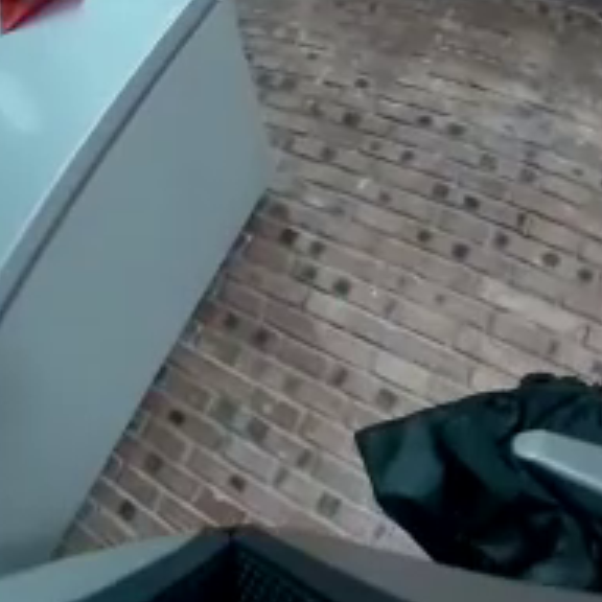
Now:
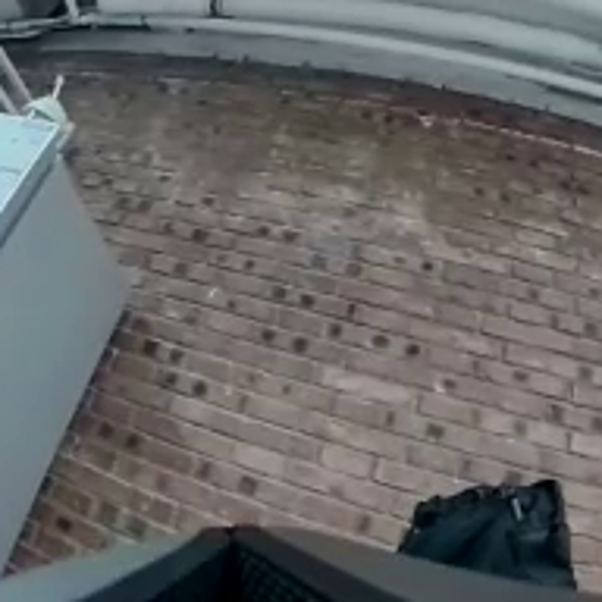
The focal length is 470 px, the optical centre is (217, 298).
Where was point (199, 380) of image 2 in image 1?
[341, 278]
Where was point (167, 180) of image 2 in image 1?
[316, 58]
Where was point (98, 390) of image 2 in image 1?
[227, 278]
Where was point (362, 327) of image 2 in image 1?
[531, 241]
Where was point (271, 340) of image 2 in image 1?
[427, 242]
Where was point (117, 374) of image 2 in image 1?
[249, 262]
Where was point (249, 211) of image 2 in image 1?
[409, 98]
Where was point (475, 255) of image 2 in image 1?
out of view
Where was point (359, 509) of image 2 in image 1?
hidden
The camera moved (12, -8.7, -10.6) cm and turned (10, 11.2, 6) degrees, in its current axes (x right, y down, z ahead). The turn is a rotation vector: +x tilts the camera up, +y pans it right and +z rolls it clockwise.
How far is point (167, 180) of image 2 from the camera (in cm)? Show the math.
In image 1: (316, 58)
Lens distortion: too large to triangulate
Estimated depth ≈ 145.5 cm
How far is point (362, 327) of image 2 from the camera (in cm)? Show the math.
In image 1: (531, 241)
Lens distortion: too large to triangulate
Estimated depth ≈ 113.1 cm
